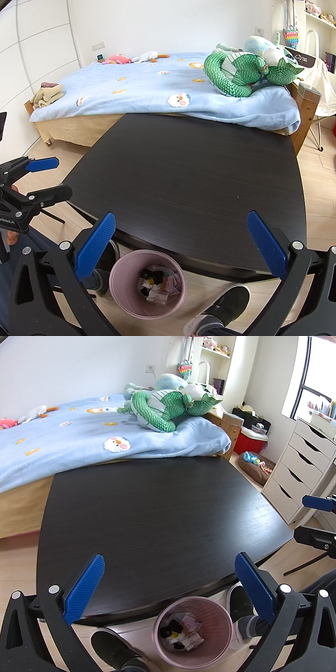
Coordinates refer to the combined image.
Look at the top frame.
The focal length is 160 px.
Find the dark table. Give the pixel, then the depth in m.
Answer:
(193, 176), 0.332 m

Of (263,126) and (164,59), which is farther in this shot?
(164,59)

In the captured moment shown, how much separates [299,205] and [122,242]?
0.628 m

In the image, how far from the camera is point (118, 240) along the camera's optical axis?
1.975 feet

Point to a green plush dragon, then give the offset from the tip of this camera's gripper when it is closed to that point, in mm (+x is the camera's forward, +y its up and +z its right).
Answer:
(244, 72), offset (303, 369, 251)

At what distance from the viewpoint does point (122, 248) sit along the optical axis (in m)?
0.608

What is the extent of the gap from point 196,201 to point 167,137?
218mm

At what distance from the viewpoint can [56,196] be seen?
0.442 feet

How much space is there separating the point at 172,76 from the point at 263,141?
25.93 inches

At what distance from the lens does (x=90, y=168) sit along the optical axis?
1.287 feet

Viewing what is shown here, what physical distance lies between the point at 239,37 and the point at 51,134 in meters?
1.835

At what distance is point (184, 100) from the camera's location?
1.652 feet

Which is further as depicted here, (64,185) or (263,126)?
(263,126)

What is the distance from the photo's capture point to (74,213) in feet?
2.481

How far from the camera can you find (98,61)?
157.0 cm

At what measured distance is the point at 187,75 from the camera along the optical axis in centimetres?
78.7

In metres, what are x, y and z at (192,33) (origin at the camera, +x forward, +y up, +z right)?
(1.085, 1.277, 0.205)

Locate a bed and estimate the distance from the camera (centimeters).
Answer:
(154, 85), 70.2 centimeters

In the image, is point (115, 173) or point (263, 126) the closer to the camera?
point (115, 173)

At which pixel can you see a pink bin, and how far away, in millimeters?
(123, 274), 398 millimeters

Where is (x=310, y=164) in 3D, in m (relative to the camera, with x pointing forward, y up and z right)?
(0.732, 0.023, 0.935)
